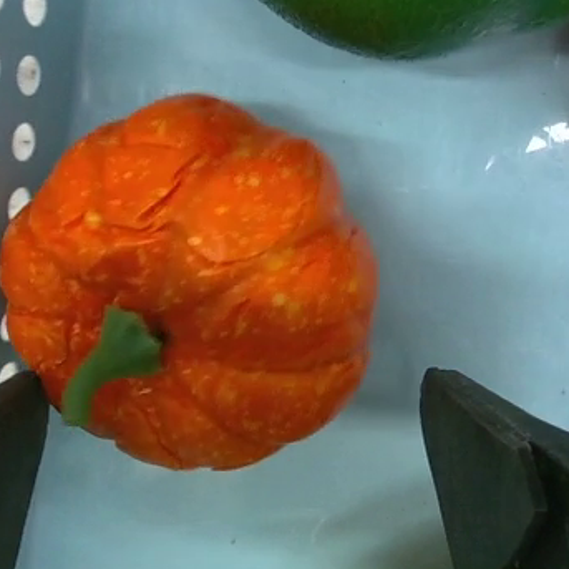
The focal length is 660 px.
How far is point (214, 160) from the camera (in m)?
0.123
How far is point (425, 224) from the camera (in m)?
0.161
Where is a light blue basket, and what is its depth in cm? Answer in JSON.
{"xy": [568, 266], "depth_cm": 15.8}
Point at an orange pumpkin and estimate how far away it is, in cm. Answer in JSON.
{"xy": [188, 272], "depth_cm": 11.9}
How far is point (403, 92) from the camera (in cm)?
15.6
